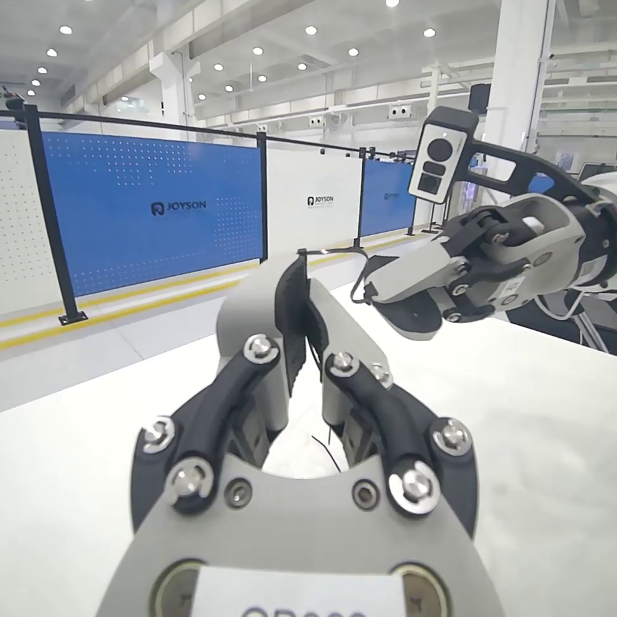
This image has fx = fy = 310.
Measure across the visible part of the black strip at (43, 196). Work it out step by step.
Physical size ≈ 117.5 cm
Edge pixels: (23, 109), (74, 322)
Size in the image = √((74 - 23)² + (322 - 109)²) = 219 px
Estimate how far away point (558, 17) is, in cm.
348.4
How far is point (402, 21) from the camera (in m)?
4.146
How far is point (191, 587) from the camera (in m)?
0.046
